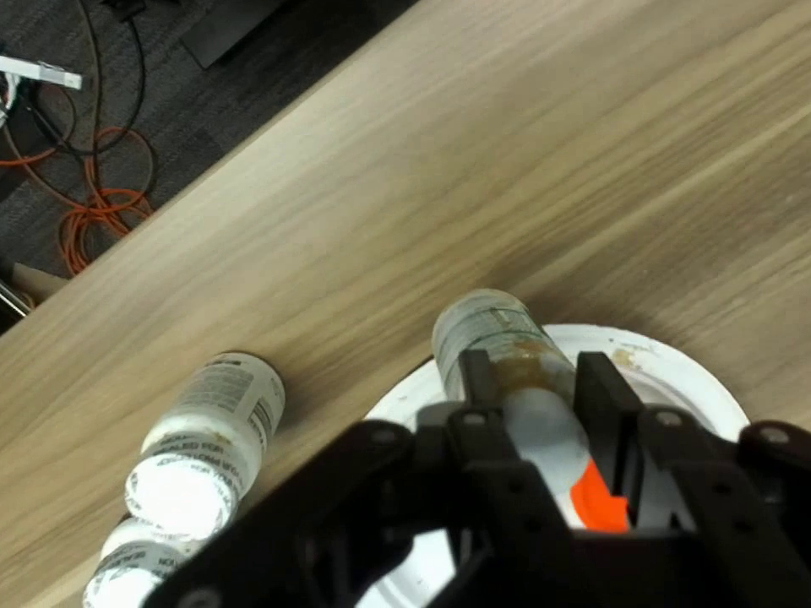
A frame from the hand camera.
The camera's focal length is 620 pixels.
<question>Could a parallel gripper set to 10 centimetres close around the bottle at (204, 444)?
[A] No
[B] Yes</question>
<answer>B</answer>
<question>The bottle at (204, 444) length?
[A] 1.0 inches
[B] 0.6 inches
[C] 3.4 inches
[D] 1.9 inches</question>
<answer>C</answer>
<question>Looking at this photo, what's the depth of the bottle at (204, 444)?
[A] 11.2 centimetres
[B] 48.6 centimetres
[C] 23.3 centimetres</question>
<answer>C</answer>
